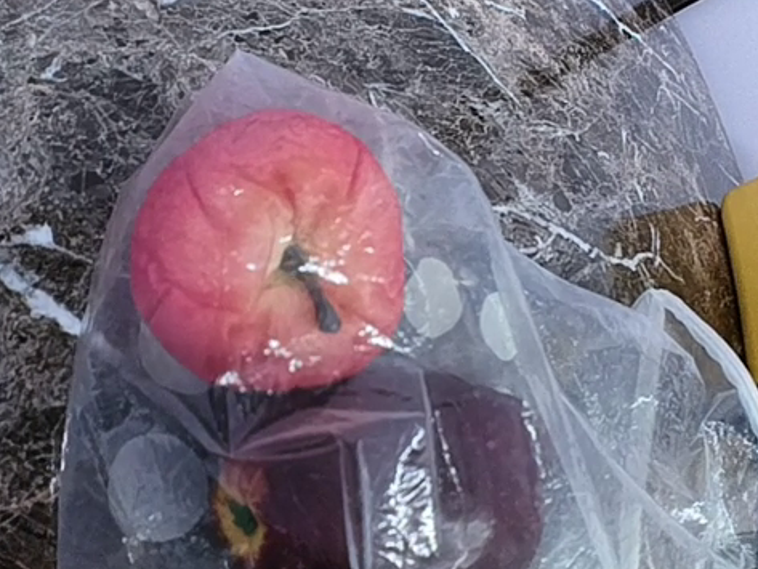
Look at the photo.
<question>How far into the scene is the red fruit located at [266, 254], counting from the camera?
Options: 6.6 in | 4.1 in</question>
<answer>4.1 in</answer>
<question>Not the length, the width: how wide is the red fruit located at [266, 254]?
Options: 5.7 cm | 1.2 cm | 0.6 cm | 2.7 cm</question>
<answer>5.7 cm</answer>
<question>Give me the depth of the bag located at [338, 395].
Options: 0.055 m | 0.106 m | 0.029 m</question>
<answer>0.106 m</answer>
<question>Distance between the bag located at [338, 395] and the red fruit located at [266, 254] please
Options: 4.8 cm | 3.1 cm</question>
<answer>3.1 cm</answer>
